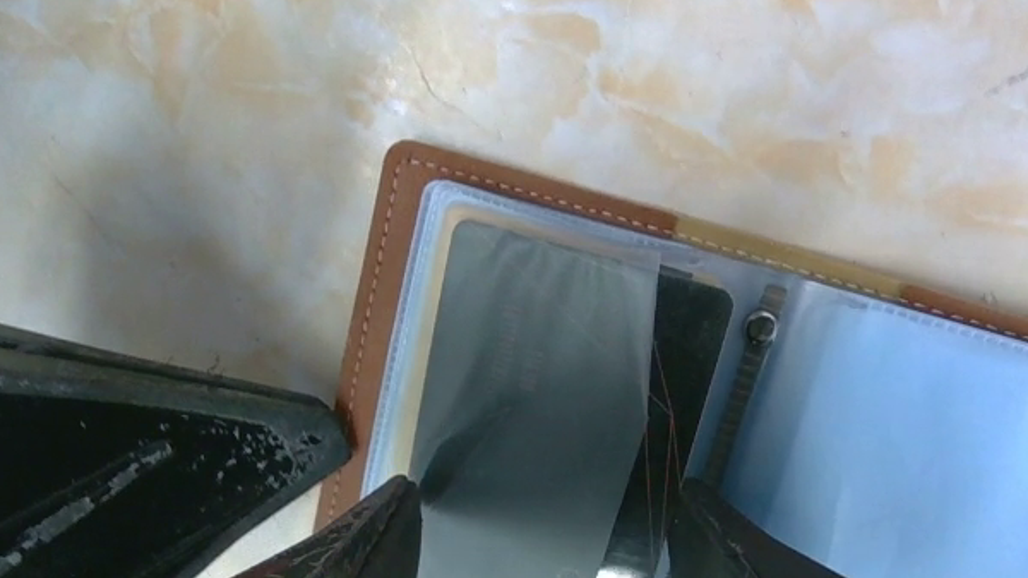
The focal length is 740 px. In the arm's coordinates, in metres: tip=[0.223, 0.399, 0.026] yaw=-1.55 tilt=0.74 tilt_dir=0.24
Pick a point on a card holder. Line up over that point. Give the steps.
Card holder: pixel (980, 455)
Going straight down, the gripper lands at: (546, 489)
Offset right in the image ≈ 0.079 m
Offset up in the image ≈ 0.011 m
Image right, in the arm's axes = (cos(yaw), sin(yaw)) = (cos(-1.55), sin(-1.55)) = (0.021, -1.000)
Image up, in the arm's axes = (-sin(yaw), cos(yaw)) = (1.000, 0.021)
Move = offset right × image right + offset up × image up = 0.079 × (0.021, -1.000) + 0.011 × (1.000, 0.021) = (0.013, -0.079) m
Goal = tip + move = (0.223, 0.399) + (0.013, -0.079) = (0.236, 0.320) m
Distance to move = √(0.013² + (-0.079)²) = 0.080 m
Lined up already (within 0.02 m)? 0.080 ≥ 0.02, so no
